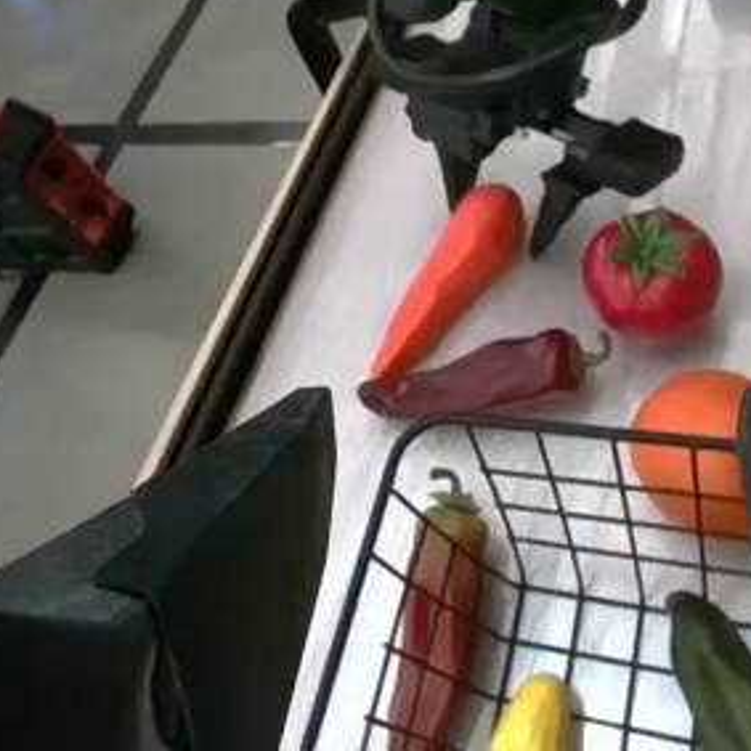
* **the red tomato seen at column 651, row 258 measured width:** 6.5 cm
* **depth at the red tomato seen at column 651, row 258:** 42.3 cm
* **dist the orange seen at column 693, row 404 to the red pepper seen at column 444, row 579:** 13.7 cm
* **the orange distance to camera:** 36.7 cm
